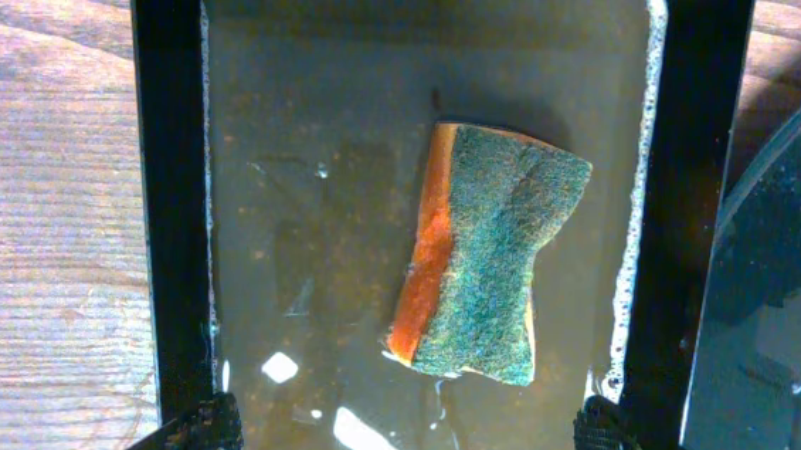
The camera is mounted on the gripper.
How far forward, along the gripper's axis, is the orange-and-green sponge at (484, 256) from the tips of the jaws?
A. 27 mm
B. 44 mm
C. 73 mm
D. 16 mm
C

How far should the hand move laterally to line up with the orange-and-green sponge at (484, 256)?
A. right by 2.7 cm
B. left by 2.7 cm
A

